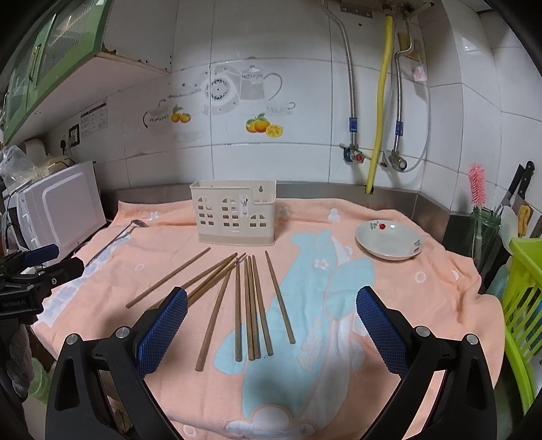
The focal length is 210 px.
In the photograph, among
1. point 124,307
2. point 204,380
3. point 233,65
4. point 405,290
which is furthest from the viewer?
point 233,65

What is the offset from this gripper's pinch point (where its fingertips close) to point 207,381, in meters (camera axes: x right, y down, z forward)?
(-0.079, 0.152, 0.073)

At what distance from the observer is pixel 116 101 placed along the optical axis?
1.491ft

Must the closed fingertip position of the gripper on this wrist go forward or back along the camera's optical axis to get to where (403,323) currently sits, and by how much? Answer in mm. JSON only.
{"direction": "back", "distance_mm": 60}

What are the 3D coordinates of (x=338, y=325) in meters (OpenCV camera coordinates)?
(0.103, 0.144, 0.281)

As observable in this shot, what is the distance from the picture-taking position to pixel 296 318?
30.0 centimetres

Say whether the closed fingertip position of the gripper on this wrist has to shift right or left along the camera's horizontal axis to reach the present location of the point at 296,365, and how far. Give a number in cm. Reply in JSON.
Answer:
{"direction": "right", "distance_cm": 3.3}

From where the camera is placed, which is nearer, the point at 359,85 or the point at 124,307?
the point at 124,307

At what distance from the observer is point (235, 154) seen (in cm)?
55.0

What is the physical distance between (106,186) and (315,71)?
2.645 feet

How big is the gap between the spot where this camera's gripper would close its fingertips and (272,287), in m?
0.247

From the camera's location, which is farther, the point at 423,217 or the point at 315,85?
the point at 423,217

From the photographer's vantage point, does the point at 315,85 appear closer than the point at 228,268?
No

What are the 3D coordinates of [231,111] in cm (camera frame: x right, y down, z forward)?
(-10.6, -32.1, 49.2)

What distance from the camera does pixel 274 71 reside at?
0.435 meters

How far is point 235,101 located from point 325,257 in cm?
46.0

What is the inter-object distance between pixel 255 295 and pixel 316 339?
0.434 feet

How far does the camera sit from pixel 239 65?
427mm

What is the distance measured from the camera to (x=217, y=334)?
0.271 metres

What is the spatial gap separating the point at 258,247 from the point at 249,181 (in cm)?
15.7

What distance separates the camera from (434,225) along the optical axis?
0.460 meters

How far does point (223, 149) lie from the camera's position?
54.3 centimetres

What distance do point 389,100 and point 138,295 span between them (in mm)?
770

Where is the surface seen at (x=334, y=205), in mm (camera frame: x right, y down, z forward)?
(179, -69, 565)

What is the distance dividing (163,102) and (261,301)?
0.600 metres

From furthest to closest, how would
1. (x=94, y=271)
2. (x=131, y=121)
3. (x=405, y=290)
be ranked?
(x=131, y=121), (x=94, y=271), (x=405, y=290)

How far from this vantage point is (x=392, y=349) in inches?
2.56
